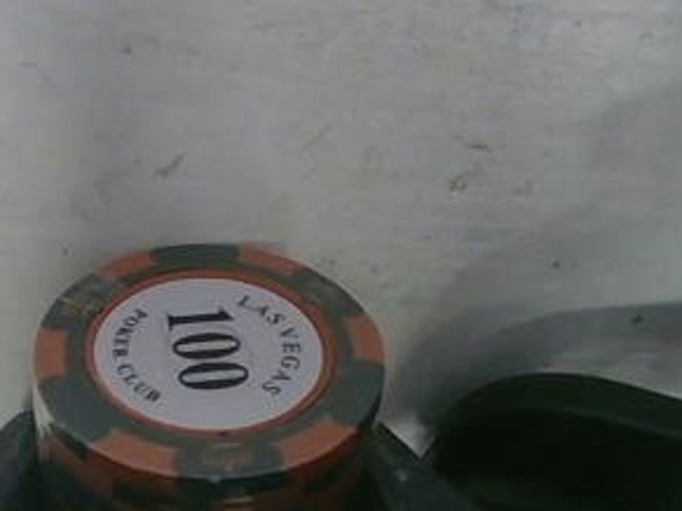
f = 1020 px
Operator: how far between pixel (676, 148) and pixel (404, 254)
In cm, please. Digits only.
Robot: 3.6
Operator: Is it pixel (676, 148) or pixel (17, 29) that's farther from the camera?
Robot: pixel (676, 148)
Operator: I want the one farther from the camera, pixel (22, 392) or pixel (71, 472).
Robot: pixel (22, 392)
Operator: How far does pixel (76, 43) lie from the point of view of this shot? In cm, please. Digits only.
Robot: 11.1
Operator: What depth does the camera see pixel (563, 493) at? In cm, please. Digits only.
Robot: 14.0
Operator: I'd like to know the distance between pixel (76, 43) and pixel (22, 392). In cm, please. Digits only.
Robot: 5.4
Operator: How far back from the lens is pixel (404, 254)? In cm, please. Digits only.
Robot: 13.7
